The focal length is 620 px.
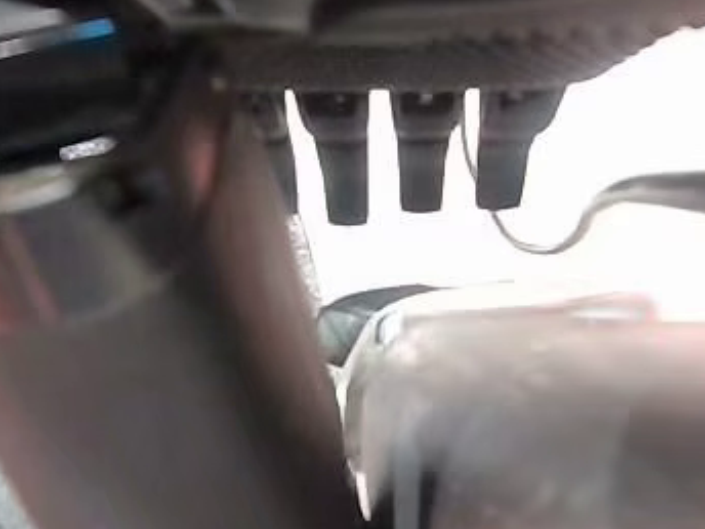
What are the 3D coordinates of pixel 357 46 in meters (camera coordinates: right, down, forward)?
(0.000, -0.022, 0.062)

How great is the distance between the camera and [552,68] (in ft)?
0.233

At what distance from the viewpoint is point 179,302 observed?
0.199 ft

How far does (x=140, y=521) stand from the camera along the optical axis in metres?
0.072

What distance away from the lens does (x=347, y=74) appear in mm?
71

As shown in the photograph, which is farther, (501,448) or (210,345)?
(501,448)

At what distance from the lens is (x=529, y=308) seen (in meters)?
0.107

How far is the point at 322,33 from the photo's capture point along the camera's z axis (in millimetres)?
57

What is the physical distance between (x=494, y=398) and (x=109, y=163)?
63 millimetres

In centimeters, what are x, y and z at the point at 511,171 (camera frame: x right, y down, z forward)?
(3.7, -2.2, 14.3)

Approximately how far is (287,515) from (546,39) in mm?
65

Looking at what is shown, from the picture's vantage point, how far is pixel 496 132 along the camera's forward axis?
13.1 cm

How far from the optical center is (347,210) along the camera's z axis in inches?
6.09

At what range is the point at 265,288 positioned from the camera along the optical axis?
0.069 meters

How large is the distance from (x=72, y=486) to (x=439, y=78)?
6.3 centimetres

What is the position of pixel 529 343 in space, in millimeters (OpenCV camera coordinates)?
(27, 12, 96)

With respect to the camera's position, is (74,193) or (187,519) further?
(187,519)

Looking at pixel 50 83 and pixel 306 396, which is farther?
pixel 306 396

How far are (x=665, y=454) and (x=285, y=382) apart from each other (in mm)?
45

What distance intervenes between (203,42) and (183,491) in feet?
0.162
